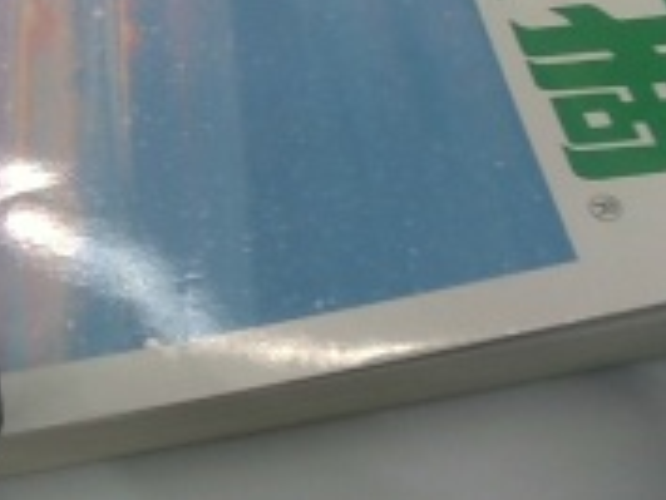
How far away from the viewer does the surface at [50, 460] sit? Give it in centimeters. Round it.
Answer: 11 cm
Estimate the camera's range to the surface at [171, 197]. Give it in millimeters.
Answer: 108 mm
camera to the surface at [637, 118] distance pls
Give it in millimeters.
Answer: 109 mm
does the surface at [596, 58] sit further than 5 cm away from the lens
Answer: yes
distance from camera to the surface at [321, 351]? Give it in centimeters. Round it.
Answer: 10 cm
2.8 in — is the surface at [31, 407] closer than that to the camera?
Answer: no
